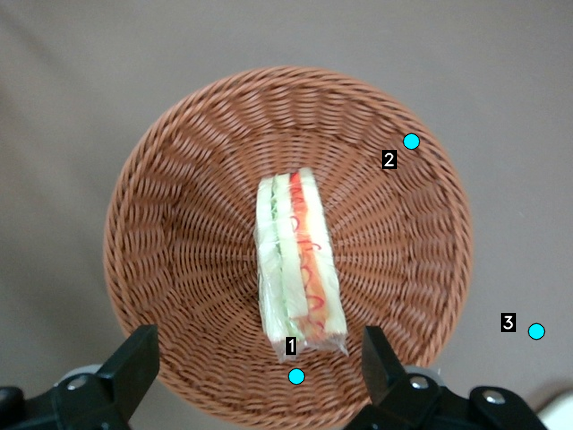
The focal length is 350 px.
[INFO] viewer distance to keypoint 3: 33.7 centimeters
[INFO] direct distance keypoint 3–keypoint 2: 23.6 centimeters
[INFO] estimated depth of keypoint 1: 31.4 centimeters
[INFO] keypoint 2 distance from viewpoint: 26.7 centimeters
